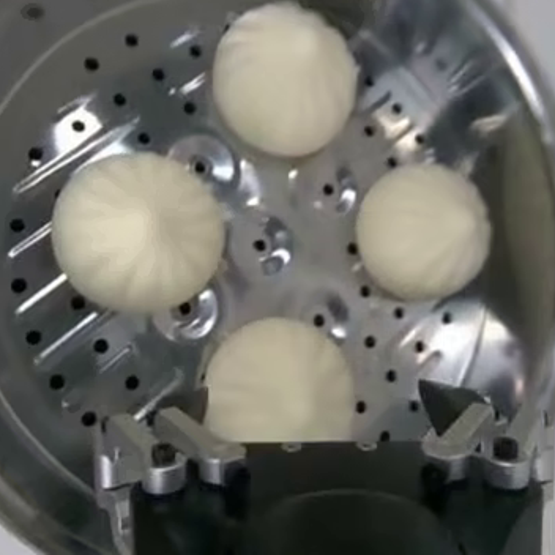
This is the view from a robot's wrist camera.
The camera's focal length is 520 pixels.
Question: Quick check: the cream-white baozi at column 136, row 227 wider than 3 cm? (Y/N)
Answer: Y

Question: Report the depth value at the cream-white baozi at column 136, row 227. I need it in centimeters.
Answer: 20.4 cm.

